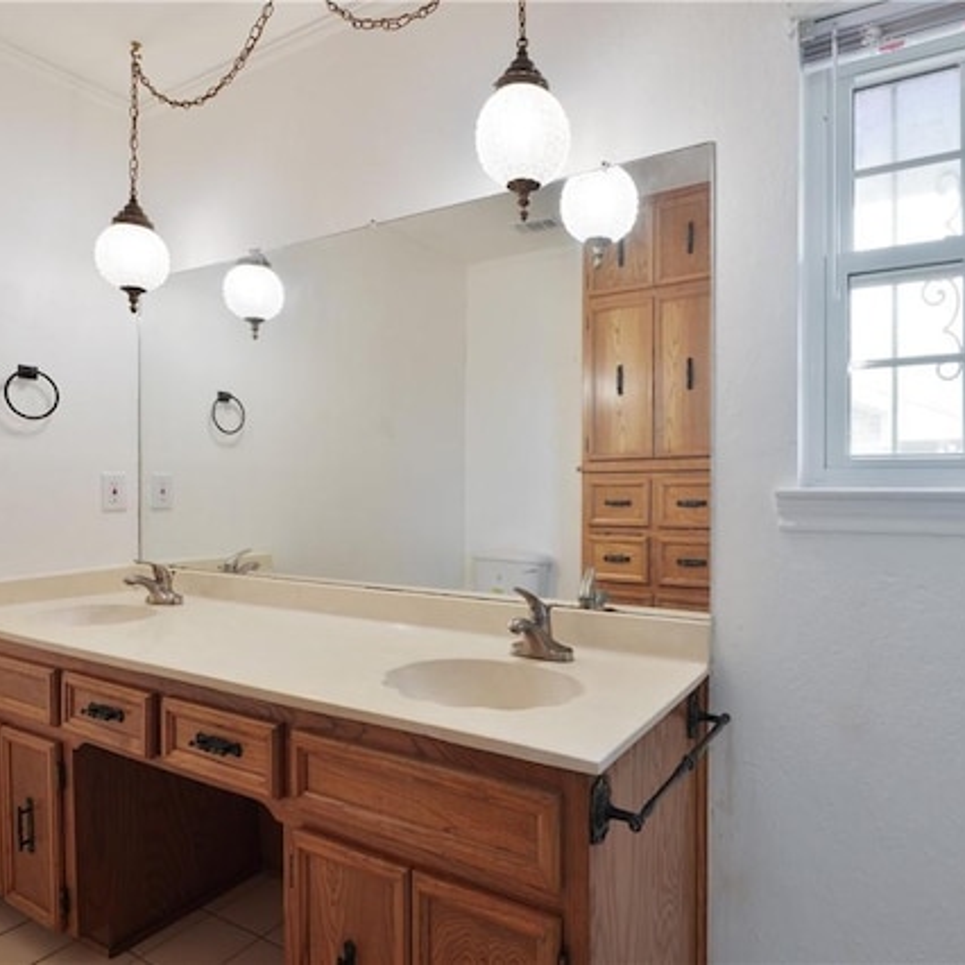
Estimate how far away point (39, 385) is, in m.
2.00
